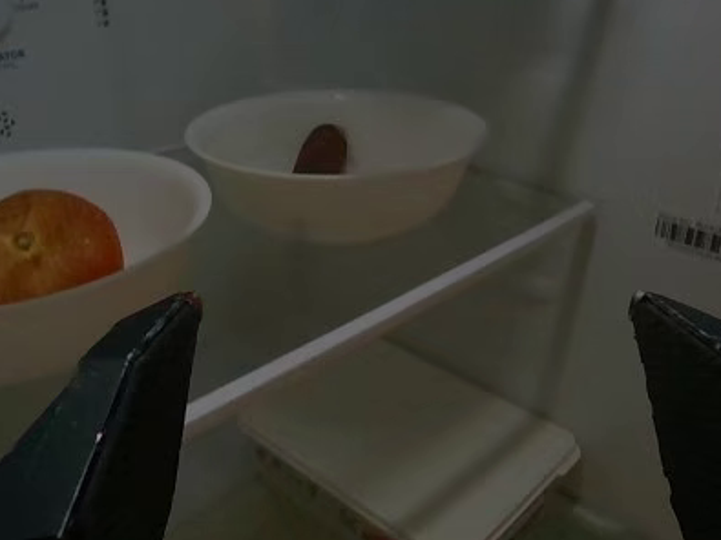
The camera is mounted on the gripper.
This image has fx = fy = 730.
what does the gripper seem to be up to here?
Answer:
it seems to be reaching in toward the bowls of food, maybe to pick something up or put something down, though it isn't clear which.
Find the real distance, not the image one, between the point at (208, 533) and the round orange fruit at (30, 247). Round it. Reply in plain English.
Answer:
Looks like 13 inches.
Answer this for the image: the point at (174, 411) closer to the camera than the round orange fruit at (30, 247)? True or false?
Answer:
True
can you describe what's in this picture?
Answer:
it's a dim view inside what looks like a fridge, with two white bowls on a glass shelf. the left bowl holds a red-orange tomato and the other has a dark brown, rounded item in it. a flat white container sits on the level below, and dark gripper fingers show at the left and right edges.
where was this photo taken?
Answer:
it looks like the inside of a fridge, with a glass shelf that has a white front edge.
